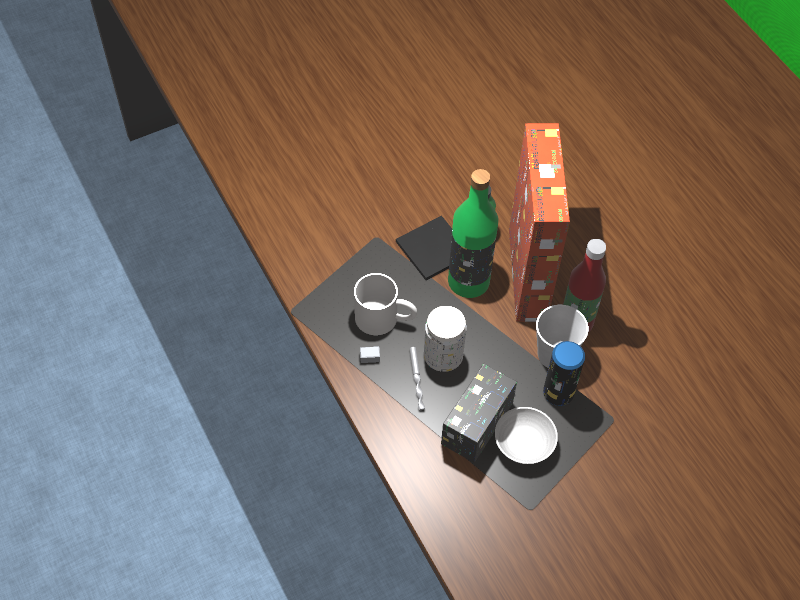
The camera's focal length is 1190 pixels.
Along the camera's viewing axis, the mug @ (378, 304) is 6.9 ft out.
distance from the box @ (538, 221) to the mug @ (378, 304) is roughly 1.3 ft
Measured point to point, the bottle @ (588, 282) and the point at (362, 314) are 1.3 ft apart.
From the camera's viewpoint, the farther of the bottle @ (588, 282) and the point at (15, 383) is the point at (15, 383).
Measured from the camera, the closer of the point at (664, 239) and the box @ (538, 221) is the box @ (538, 221).
